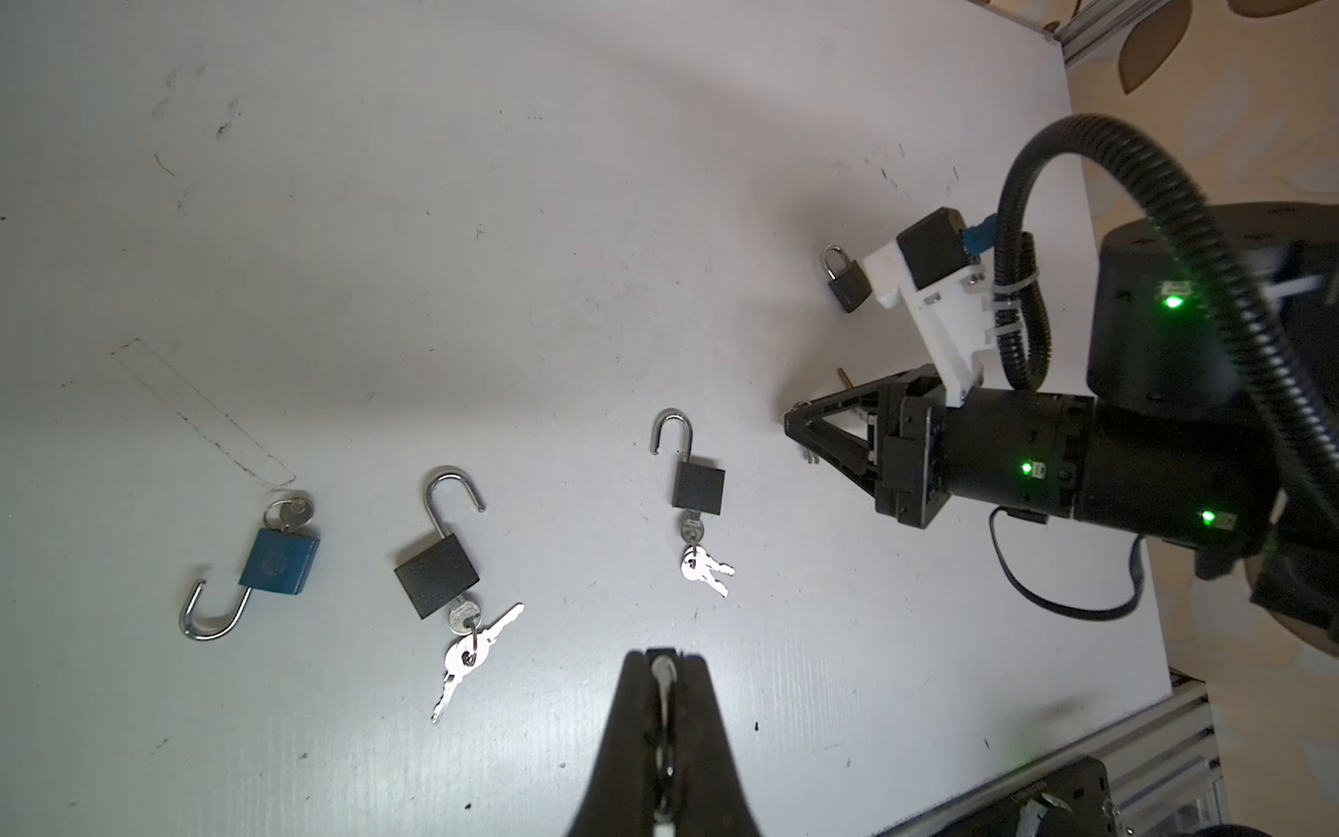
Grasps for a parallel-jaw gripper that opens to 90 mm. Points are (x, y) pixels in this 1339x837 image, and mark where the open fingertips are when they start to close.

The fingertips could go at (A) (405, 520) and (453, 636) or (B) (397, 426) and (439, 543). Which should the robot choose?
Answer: A

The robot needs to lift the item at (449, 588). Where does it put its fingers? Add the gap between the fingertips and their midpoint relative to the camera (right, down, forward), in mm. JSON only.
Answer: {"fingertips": [[386, 603], [484, 539]], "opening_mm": 53, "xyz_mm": [-123, 76, 248]}

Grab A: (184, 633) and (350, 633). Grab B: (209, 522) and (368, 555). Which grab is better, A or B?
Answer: B

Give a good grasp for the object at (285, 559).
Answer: [[233, 534], [342, 557]]

